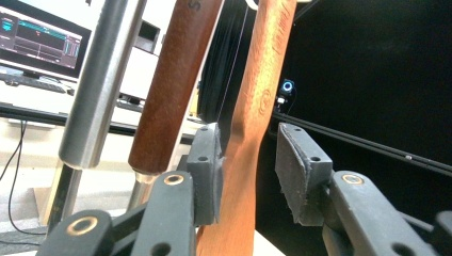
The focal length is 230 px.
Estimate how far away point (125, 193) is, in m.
1.73
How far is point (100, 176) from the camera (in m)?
1.40
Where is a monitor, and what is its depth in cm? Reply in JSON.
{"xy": [43, 40], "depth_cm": 125.7}
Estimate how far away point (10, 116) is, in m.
0.76
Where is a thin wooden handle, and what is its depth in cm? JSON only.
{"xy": [195, 13], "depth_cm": 8.8}
